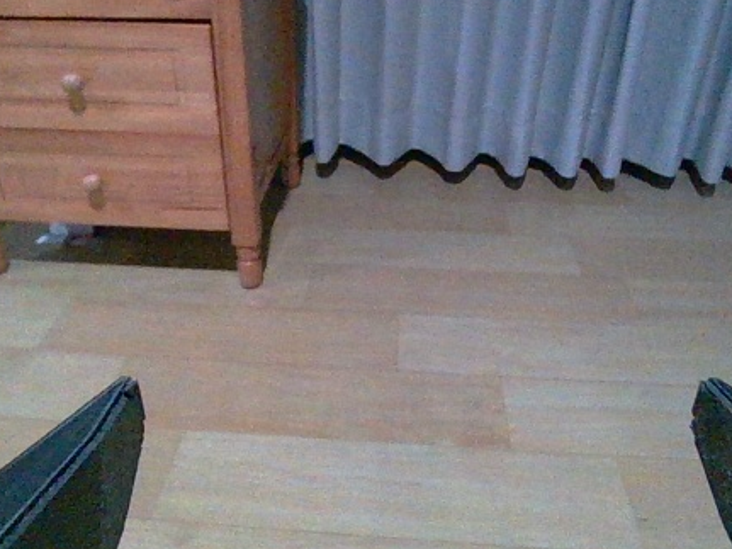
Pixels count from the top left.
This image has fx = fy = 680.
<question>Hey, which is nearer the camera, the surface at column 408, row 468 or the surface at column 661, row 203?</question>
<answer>the surface at column 408, row 468</answer>
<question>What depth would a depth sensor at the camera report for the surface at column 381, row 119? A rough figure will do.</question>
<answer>1.3 m or so.</answer>
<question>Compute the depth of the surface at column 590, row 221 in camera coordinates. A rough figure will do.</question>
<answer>Somewhere near 1.3 m.</answer>
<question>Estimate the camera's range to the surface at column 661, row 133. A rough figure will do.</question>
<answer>Around 1.3 m.</answer>
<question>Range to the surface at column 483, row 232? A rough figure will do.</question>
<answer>1.2 m, roughly.</answer>
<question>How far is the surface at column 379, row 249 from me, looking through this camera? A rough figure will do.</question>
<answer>Maybe 1.2 m.</answer>
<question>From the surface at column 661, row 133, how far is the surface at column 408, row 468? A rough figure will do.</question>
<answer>0.9 m</answer>
